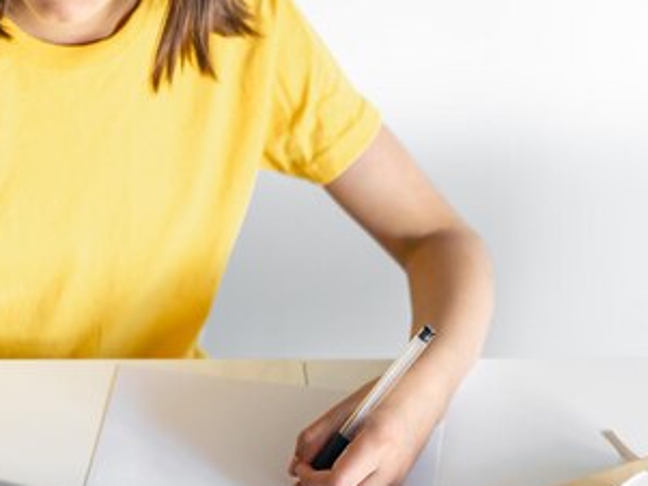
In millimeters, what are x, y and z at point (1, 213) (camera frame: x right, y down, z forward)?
(-238, -22, 1143)

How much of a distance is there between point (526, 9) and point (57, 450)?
701 millimetres

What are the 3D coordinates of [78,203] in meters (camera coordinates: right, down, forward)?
(-0.18, -0.03, 1.16)

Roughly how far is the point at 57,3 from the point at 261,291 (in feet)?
1.98

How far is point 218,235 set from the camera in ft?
4.02

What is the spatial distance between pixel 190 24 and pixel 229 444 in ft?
1.09

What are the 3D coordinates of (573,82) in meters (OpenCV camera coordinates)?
(0.24, -0.16, 1.49)

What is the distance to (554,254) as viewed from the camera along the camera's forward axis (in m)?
1.61

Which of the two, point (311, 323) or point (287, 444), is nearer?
point (287, 444)

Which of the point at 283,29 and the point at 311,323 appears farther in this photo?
the point at 311,323

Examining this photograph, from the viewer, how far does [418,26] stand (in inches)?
56.5

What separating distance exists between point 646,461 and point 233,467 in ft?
0.81

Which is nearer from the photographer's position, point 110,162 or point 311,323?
point 110,162

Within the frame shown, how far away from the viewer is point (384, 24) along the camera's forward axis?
1.43 metres

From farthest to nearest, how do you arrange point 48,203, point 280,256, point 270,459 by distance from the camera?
1. point 280,256
2. point 48,203
3. point 270,459

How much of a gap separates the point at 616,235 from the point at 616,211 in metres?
0.03

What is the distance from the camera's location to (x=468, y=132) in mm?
1512

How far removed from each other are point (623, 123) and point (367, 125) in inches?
15.9

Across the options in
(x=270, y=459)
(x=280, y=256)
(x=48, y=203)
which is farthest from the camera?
(x=280, y=256)

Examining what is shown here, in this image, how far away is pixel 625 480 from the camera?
89 cm

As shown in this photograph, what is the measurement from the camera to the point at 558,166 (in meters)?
1.55

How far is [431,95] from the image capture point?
58.3 inches

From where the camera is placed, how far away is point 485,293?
1120 millimetres
